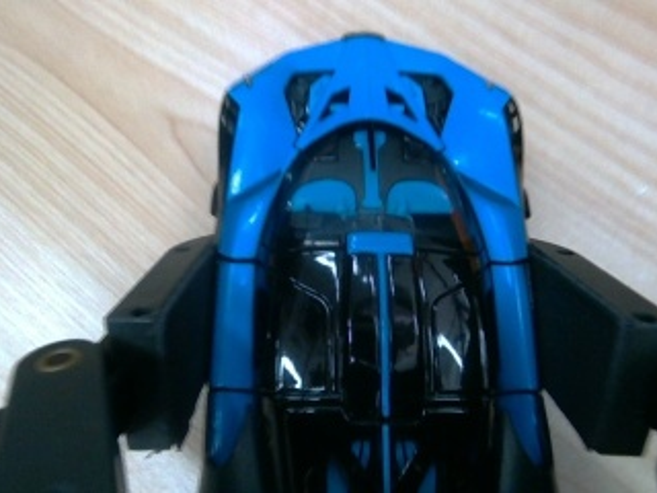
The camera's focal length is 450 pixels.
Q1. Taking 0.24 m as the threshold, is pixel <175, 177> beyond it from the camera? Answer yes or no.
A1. No

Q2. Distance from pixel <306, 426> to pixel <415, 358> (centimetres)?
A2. Somewhere around 2.1 cm.

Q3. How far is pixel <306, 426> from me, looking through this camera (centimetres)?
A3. I'd say 7.4 cm.

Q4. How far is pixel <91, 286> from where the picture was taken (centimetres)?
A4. Close to 11.4 cm.

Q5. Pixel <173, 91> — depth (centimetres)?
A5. The depth is 13.0 cm.

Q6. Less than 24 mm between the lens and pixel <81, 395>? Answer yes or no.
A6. No

